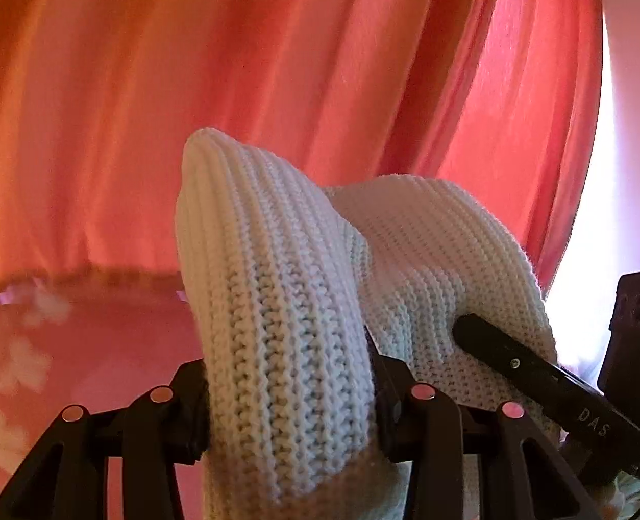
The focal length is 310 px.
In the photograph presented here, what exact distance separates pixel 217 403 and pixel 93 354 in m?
0.442

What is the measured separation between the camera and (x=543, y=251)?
0.749 meters

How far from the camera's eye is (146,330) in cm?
46.8

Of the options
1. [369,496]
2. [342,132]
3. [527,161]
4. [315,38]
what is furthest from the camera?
[527,161]

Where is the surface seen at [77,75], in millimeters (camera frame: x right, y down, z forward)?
(-292, -229, 248)

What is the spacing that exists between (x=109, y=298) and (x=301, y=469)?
0.544 metres

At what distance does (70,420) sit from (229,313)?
0.061 m

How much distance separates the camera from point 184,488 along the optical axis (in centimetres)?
28.5

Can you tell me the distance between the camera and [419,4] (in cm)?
36.7

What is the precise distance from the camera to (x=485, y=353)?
0.139 metres

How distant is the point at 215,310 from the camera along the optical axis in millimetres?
95

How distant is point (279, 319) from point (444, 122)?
0.538 meters

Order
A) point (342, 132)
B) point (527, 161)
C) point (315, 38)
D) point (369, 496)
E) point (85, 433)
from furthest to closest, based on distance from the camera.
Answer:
point (527, 161) → point (342, 132) → point (315, 38) → point (369, 496) → point (85, 433)

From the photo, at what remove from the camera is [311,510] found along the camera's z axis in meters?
0.069

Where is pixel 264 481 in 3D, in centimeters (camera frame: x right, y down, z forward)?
(-1.4, 6.1, 6.9)

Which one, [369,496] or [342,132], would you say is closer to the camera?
[369,496]

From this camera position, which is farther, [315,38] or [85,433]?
[315,38]

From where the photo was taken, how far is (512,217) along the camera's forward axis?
27.62 inches

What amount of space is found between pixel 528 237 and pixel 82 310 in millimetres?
1072

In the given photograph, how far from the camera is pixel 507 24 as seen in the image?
41.0cm

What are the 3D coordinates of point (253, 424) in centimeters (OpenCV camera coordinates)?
(-1.7, 4.5, 7.6)

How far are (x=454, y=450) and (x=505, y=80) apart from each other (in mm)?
685

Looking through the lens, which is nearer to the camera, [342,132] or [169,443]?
[169,443]
